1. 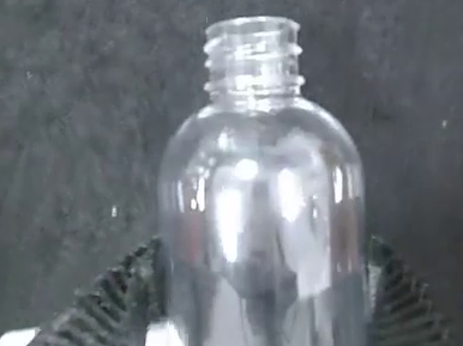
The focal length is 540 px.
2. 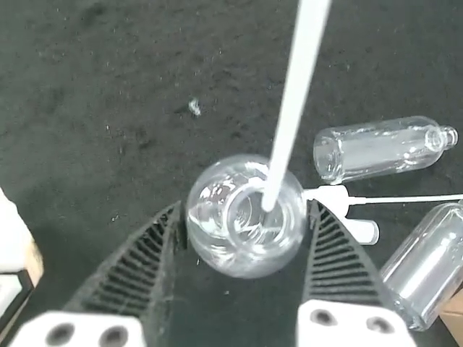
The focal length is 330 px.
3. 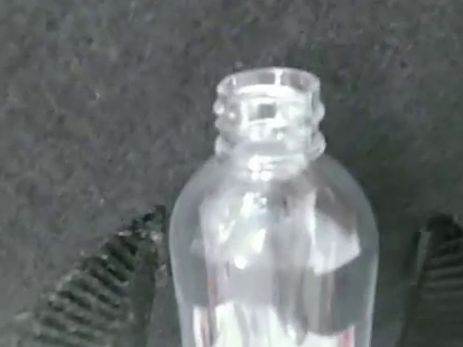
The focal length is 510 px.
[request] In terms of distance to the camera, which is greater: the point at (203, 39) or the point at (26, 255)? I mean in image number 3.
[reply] The point at (26, 255)
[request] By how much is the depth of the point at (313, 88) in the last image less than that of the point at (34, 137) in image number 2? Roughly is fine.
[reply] 0.13 m
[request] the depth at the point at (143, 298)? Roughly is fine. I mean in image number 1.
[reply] Approx. 0.11 m
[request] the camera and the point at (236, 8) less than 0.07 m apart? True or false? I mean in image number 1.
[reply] False
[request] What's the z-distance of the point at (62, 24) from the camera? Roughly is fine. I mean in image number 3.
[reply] Approx. 0.11 m
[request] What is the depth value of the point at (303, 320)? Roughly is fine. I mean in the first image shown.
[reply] Approx. 0.11 m
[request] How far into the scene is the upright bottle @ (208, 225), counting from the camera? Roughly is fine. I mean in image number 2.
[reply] Approx. 0.13 m
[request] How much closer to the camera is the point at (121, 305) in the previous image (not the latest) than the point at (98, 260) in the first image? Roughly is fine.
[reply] 0.05 m
